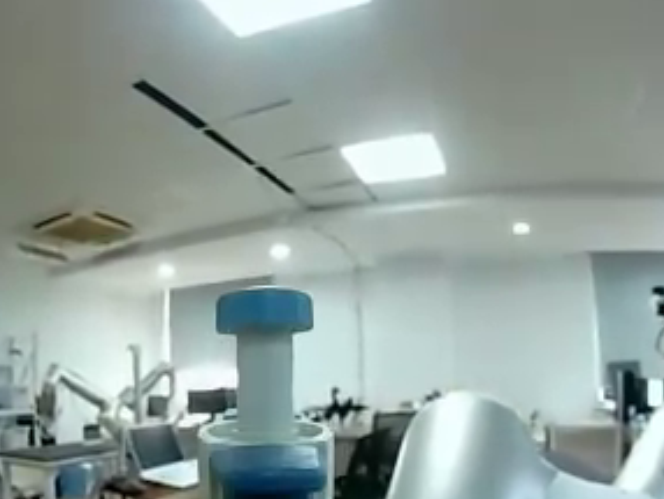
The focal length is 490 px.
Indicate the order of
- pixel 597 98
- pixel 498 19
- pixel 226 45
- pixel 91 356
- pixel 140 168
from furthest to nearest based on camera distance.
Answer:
pixel 91 356, pixel 140 168, pixel 597 98, pixel 226 45, pixel 498 19

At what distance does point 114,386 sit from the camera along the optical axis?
5430 mm

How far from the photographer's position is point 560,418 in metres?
4.55

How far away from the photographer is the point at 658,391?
13.940ft

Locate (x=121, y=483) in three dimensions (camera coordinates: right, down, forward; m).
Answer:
(-0.909, 0.989, 1.816)

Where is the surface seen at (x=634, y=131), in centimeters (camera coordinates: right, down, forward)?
(190.1, -88.0, 265.6)

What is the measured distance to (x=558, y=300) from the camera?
4.91 meters

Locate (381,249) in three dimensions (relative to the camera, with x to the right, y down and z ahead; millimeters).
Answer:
(521, -10, 5177)

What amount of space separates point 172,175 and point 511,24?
2398 millimetres

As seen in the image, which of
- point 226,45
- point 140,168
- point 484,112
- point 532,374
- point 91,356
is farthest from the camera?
point 91,356

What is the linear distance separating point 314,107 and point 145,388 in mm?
2156

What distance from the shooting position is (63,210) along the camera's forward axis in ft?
11.81

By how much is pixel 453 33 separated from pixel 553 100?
825 millimetres

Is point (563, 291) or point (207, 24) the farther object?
point (563, 291)

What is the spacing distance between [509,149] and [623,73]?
3.572 ft

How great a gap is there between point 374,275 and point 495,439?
17.494ft

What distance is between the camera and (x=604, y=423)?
167.84 inches

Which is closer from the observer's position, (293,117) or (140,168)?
(293,117)

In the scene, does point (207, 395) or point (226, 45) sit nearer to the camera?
point (226, 45)

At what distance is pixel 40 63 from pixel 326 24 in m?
1.29

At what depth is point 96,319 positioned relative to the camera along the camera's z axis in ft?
17.96

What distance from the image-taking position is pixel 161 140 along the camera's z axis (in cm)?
284.5

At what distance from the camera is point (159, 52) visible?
2.06 m
